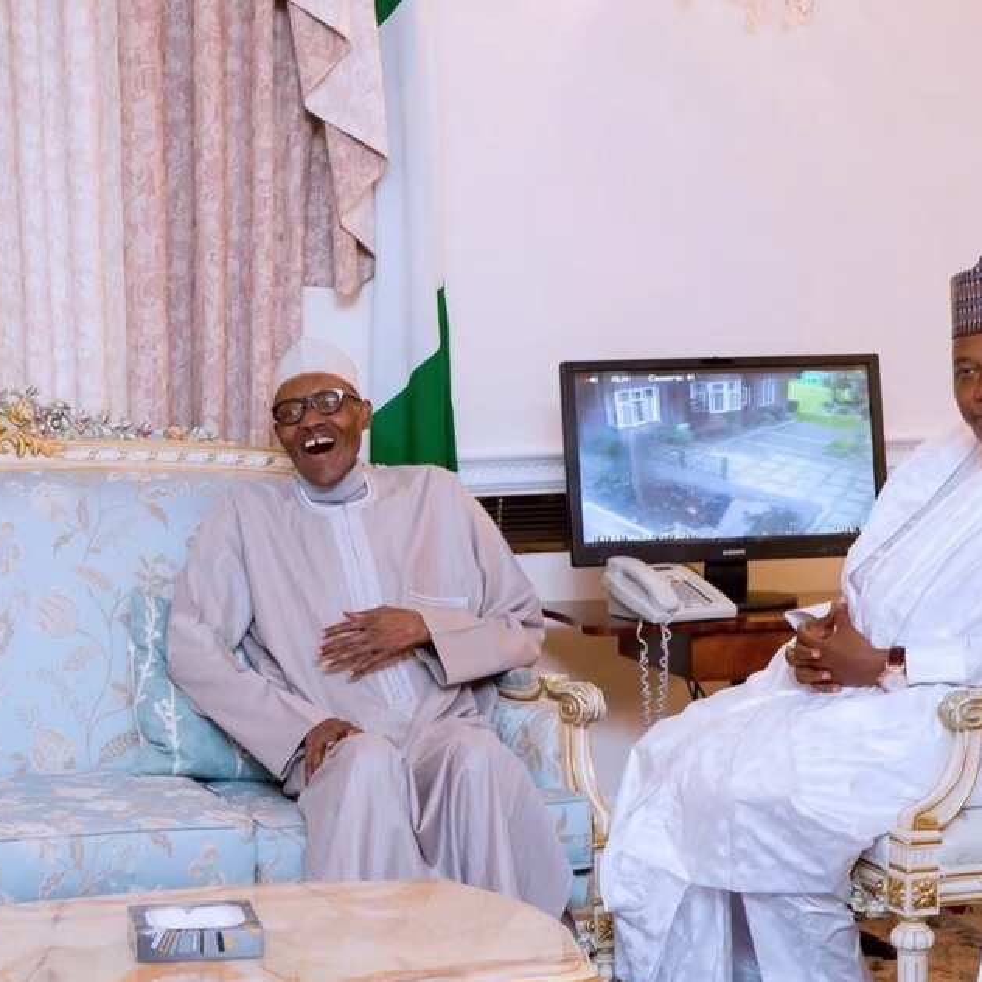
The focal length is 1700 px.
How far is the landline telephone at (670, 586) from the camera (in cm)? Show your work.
Opposite edges: (604, 585), (737, 606)
True span across the view ≈ 34.8 cm
Apparent span = √((737 − 604)² + (606 − 585)²) = 135 px
Depth = focal length × true span ÷ apparent span = 1700 × 34.8 ÷ 135 = 438.2 cm
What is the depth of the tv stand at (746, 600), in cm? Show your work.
Opposite edges: (707, 559), (776, 610)
True span across the view ≈ 23.8 cm
Apparent span = √((776 − 707)² + (610 − 559)²) = 86 px
Depth = focal length × true span ÷ apparent span = 1700 × 23.8 ÷ 86 = 470.5 cm
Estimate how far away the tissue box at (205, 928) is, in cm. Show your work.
Opposite edges: (132, 935), (262, 928)
True span across the view ≈ 18.1 cm
Apparent span = √((262 − 132)² + (935 − 928)²) = 130 px
Depth = focal length × true span ÷ apparent span = 1700 × 18.1 ÷ 130 = 236.7 cm
